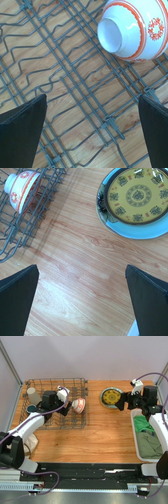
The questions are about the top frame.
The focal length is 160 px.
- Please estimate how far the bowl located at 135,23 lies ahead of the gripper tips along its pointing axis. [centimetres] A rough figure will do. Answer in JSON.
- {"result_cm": 10}
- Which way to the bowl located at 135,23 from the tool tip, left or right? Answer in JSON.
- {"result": "right"}
